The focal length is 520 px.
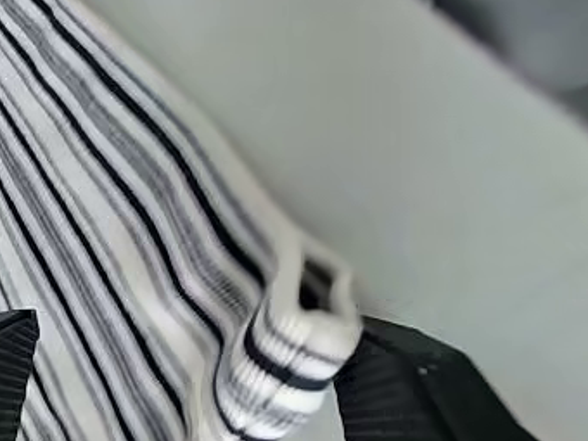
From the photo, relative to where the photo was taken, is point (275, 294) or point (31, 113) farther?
point (31, 113)

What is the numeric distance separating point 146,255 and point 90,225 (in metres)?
0.026

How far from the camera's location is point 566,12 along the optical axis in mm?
139

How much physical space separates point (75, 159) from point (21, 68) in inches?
2.01

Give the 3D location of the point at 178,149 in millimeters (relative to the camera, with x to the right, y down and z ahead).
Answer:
(-27, -17, 126)

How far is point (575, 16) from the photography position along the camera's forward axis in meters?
0.140

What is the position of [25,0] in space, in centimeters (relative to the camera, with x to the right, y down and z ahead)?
(-9.2, -7.5, 17.9)

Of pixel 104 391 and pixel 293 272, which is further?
pixel 104 391

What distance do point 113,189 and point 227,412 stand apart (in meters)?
0.070

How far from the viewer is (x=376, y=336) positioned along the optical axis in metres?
0.077

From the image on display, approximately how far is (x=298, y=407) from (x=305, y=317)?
1.6 cm

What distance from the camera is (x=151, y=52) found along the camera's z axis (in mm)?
152

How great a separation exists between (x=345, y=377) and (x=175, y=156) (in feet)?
0.225

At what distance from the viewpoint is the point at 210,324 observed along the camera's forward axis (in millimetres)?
106

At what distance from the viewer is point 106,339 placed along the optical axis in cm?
14.0

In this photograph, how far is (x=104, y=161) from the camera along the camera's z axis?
0.456 ft

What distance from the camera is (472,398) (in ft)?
0.214

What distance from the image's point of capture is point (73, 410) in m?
0.138

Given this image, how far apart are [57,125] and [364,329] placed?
0.120 m

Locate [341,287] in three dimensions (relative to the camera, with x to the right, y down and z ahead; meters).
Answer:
(0.008, 0.011, 0.090)

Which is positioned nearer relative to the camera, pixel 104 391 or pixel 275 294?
pixel 275 294
